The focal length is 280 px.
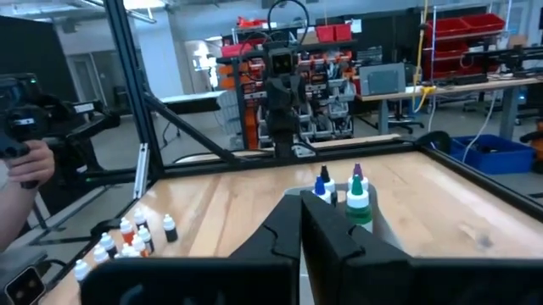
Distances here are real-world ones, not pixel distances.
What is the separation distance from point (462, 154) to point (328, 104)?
1264 mm

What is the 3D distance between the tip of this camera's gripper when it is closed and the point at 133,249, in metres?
0.378

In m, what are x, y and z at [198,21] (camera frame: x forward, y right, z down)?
(4.622, -1.264, -2.238)

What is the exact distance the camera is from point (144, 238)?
431 mm

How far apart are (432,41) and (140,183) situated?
432.1cm

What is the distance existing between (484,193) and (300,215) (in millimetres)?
565

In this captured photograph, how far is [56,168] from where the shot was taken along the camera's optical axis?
0.734 meters

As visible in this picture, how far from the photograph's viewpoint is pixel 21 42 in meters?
2.254

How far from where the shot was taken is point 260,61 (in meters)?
2.250

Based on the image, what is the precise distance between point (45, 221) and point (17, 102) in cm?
228.1

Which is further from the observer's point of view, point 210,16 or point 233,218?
point 210,16

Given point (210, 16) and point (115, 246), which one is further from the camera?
point (210, 16)

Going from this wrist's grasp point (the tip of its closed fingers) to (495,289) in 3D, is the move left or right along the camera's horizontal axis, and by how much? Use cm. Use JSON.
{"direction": "right", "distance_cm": 1.9}

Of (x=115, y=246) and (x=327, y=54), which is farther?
(x=327, y=54)

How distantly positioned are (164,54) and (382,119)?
151.93 inches

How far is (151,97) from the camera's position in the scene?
0.692 metres

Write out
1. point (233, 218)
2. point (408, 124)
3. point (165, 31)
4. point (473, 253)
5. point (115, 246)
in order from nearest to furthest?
1. point (473, 253)
2. point (115, 246)
3. point (233, 218)
4. point (408, 124)
5. point (165, 31)

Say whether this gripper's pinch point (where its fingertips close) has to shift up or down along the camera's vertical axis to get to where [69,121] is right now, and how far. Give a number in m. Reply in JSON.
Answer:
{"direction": "up", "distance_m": 0.105}

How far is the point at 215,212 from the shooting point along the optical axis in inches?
21.76

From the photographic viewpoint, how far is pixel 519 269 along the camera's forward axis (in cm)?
3.5

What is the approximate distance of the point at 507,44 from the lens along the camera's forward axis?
11.959 feet

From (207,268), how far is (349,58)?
91.32 inches

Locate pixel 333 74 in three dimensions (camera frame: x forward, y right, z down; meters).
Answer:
(2.172, 0.482, -0.625)

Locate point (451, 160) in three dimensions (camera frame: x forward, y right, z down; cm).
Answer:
(62.0, 40.6, 1.5)

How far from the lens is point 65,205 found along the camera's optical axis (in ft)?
8.265

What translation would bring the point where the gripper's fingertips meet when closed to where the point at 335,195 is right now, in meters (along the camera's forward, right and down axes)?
(0.282, 0.079, 0.041)

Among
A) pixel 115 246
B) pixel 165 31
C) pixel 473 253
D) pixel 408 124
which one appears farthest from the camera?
pixel 165 31
